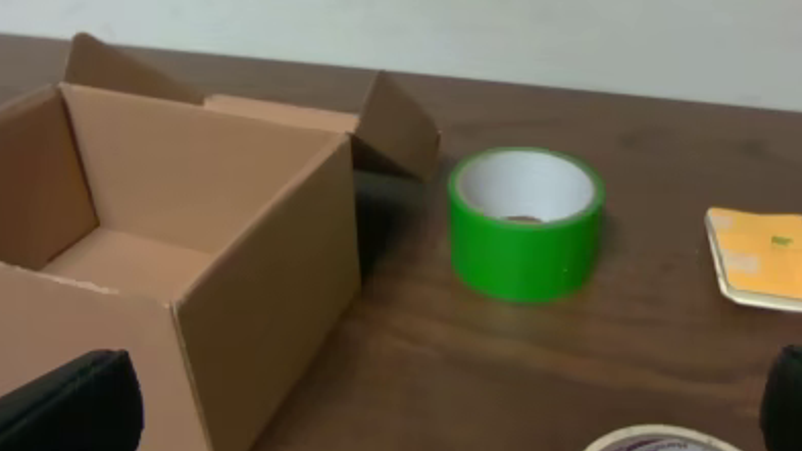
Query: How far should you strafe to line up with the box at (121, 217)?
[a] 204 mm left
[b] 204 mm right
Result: [a] 204 mm left
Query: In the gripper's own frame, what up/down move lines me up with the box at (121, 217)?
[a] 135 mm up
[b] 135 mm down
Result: [b] 135 mm down
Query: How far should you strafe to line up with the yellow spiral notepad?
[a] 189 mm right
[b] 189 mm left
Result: [a] 189 mm right
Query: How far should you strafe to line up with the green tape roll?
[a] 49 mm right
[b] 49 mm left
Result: [a] 49 mm right
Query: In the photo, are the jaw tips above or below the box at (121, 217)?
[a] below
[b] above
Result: [a] below
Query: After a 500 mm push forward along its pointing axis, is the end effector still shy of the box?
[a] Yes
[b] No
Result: [b] No
